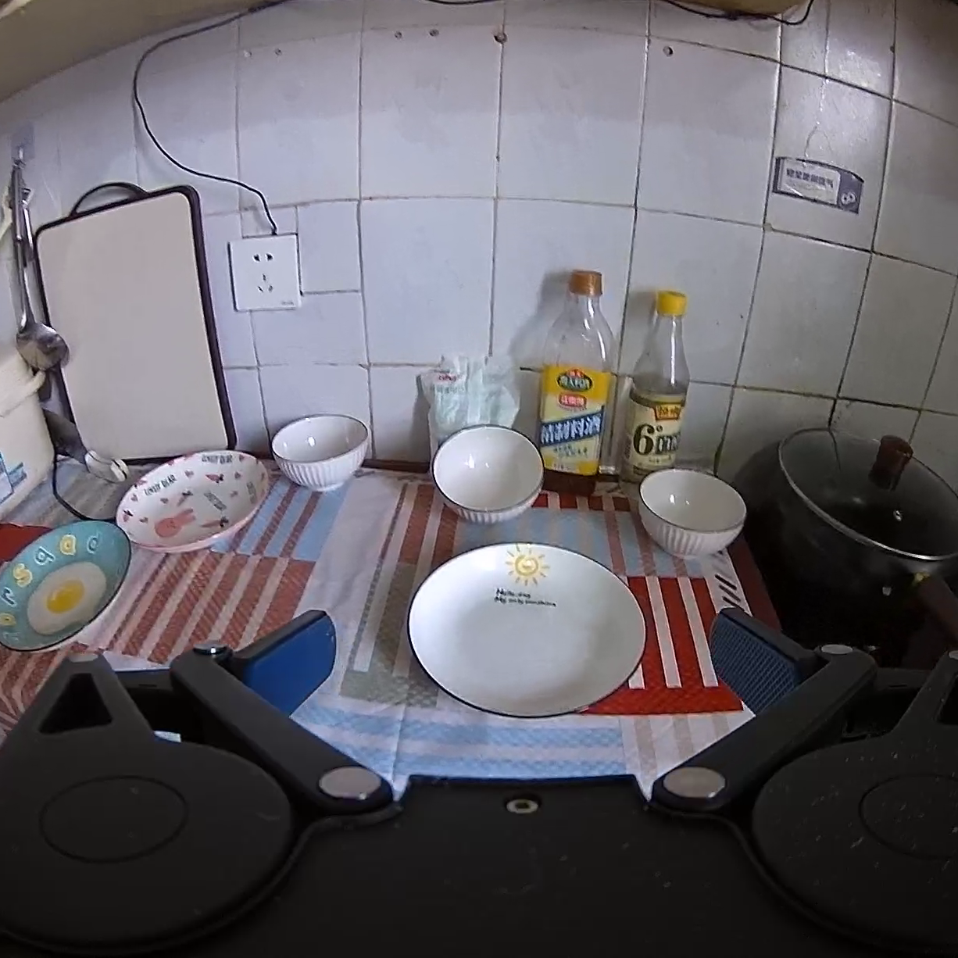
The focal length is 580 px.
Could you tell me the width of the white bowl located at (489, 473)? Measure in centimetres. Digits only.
11.7
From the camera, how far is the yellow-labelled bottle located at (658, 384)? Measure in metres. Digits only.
0.616
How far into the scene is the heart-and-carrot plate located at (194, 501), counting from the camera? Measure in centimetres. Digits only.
63.5
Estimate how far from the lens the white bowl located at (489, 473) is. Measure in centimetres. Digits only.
64.2
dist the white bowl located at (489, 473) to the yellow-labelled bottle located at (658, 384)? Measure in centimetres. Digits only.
21.0
